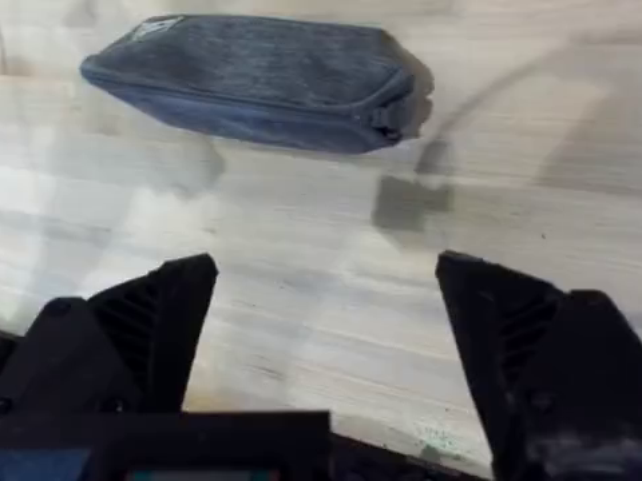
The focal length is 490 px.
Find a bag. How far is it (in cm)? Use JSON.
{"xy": [280, 82], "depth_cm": 30.0}
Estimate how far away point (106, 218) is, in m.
0.474
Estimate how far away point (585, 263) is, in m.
0.335
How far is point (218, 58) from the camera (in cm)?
30.8
